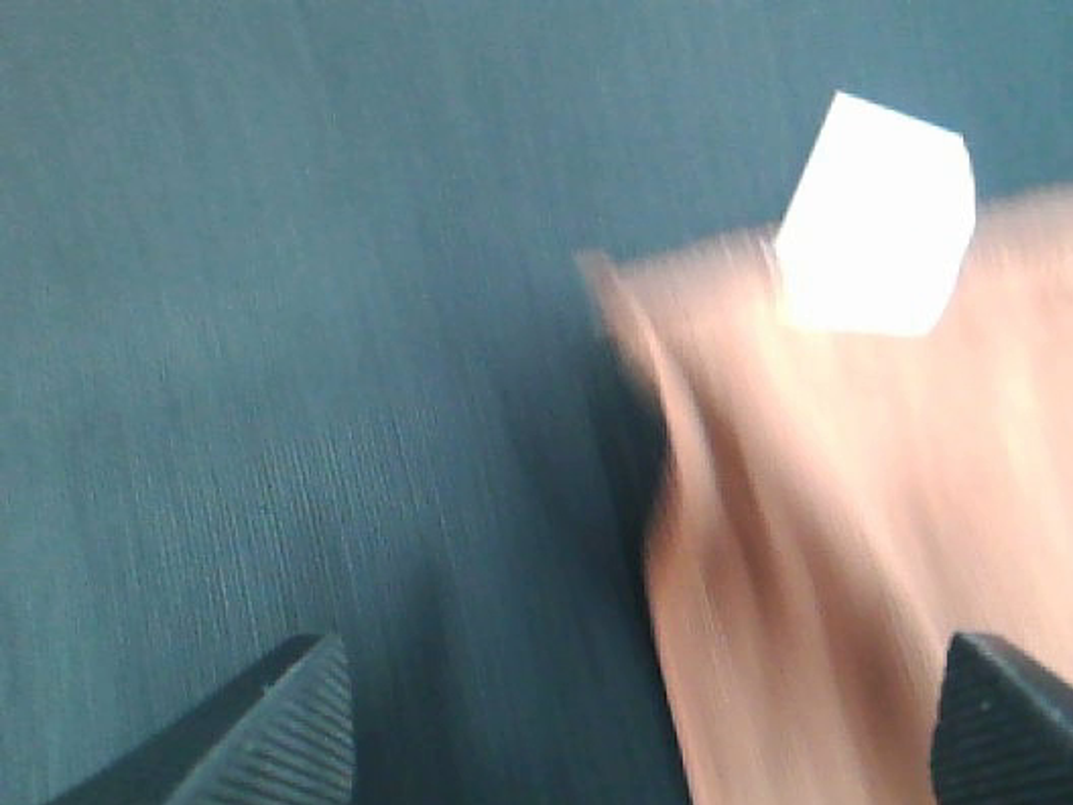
Find the true width of the tag at (872, 216). Answer in millimetres. Answer in a sentence.
To fit around the tag at (872, 216), the fingers should spread 39mm.

Camera distance of the tag at (872, 216) (millimetres)? Answer in a sentence.
The distance from the camera to the tag at (872, 216) is 220mm.

